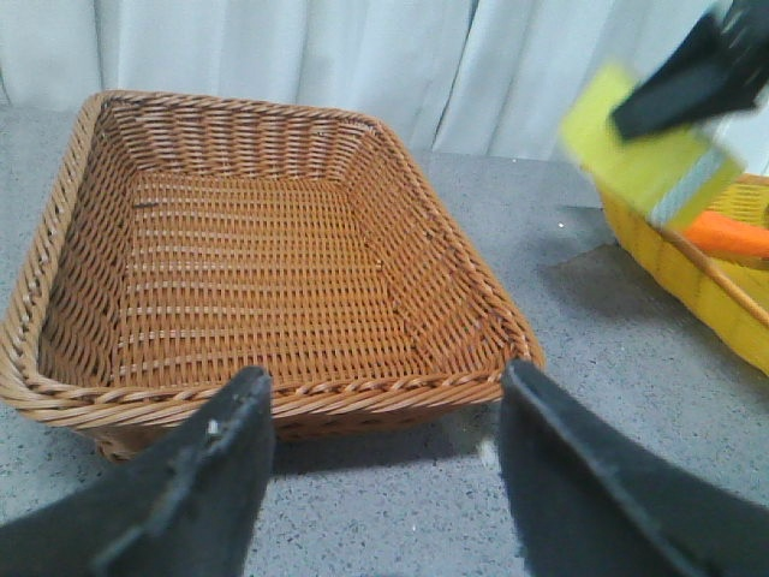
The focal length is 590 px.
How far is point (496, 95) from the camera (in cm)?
67.7
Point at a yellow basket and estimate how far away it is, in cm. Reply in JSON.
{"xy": [725, 293], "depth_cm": 42.0}
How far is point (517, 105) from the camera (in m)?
0.71
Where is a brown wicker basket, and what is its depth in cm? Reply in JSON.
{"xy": [220, 235], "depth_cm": 42.5}
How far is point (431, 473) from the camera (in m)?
0.31
